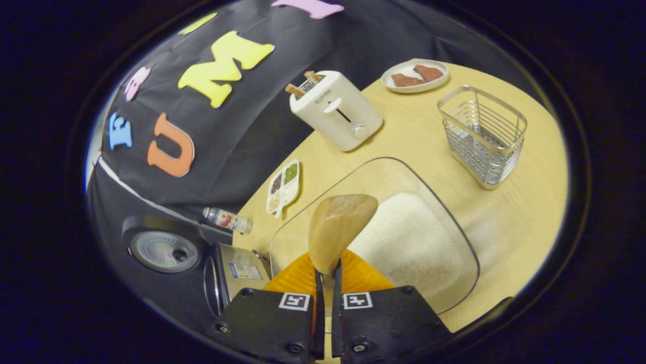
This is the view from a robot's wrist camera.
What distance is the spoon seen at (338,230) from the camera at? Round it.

About 0.09 m from the camera.

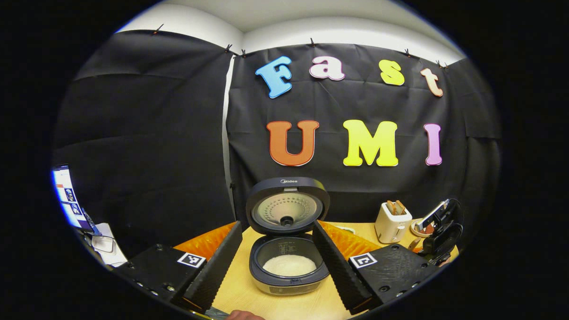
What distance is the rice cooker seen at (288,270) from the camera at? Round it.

About 0.33 m from the camera.

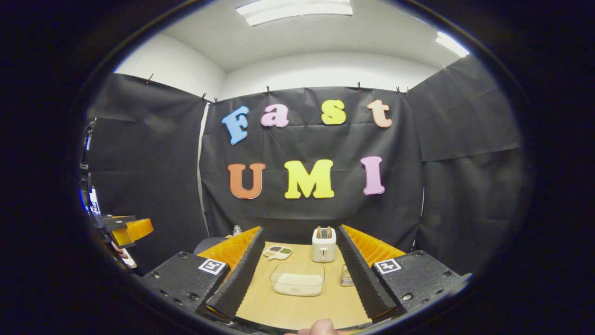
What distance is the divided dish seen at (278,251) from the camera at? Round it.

About 0.79 m from the camera.

